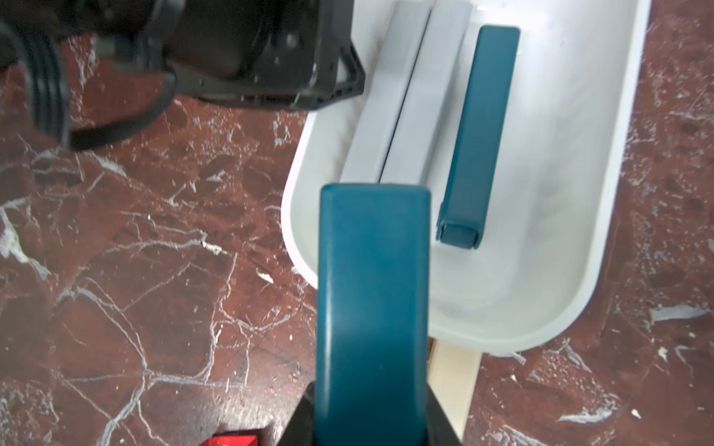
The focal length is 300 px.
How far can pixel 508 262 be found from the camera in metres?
0.21

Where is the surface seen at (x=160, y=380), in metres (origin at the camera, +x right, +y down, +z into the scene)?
(-0.153, 0.115, 0.237)

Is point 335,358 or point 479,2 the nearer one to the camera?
point 335,358

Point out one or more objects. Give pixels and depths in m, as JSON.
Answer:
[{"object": "storage box", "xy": [610, 195], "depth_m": 0.144}]

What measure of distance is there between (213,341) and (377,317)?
21.1 cm

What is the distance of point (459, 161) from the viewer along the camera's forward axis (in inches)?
7.57

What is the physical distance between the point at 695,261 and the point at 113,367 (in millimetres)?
436

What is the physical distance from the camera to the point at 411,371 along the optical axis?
0.07 meters

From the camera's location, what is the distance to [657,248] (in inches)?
7.81

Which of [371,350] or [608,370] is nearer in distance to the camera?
[371,350]

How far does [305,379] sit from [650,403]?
0.751ft

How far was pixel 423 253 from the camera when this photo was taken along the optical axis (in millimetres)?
73

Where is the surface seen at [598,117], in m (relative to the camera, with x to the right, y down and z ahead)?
(0.136, -0.055, 0.164)

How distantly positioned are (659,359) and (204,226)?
0.34m

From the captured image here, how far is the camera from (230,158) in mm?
261

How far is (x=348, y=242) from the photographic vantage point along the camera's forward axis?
73 mm

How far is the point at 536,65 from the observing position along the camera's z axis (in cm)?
23.3

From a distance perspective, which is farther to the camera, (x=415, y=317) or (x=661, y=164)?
(x=661, y=164)
